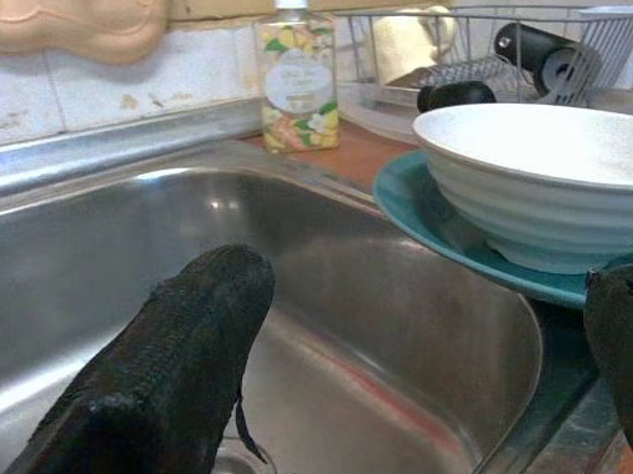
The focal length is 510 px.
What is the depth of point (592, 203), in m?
0.197
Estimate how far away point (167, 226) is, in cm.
44.5
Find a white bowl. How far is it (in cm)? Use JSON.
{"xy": [569, 190], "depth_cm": 19.4}
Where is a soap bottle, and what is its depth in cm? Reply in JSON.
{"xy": [295, 39], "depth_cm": 45.8}
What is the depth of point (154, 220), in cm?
43.9
